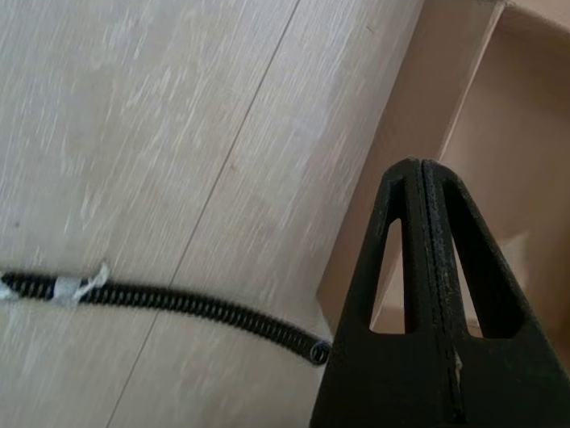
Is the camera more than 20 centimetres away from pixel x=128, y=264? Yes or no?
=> yes
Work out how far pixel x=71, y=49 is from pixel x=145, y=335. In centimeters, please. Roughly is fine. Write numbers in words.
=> twenty-five centimetres
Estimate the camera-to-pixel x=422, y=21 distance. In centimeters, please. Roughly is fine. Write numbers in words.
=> forty-four centimetres
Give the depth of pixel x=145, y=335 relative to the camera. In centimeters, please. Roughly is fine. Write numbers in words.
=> fifty centimetres
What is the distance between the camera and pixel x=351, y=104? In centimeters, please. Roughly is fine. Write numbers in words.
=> forty-seven centimetres
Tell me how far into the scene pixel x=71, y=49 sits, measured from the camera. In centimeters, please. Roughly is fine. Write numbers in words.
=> forty-two centimetres
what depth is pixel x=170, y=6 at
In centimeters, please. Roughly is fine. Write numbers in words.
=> forty-two centimetres
